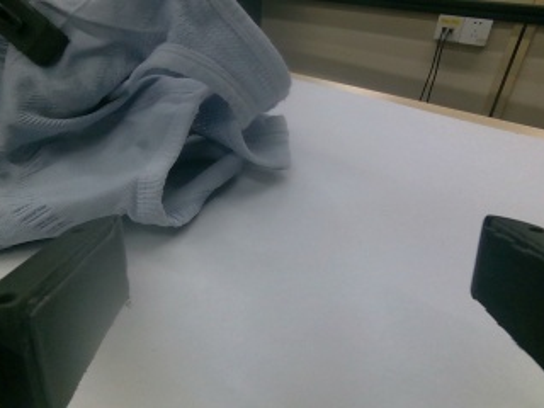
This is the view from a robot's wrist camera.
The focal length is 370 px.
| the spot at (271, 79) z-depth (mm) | 229 |
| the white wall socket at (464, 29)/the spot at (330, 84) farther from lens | white wall socket at (464, 29) |
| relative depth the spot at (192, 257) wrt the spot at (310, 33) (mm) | -1347 |
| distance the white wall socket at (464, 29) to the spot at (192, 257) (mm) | 1394 |
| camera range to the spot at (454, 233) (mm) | 236 |
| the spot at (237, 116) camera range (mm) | 229 |
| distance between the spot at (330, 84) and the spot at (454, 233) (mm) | 406 |
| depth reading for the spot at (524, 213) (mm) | 258 |
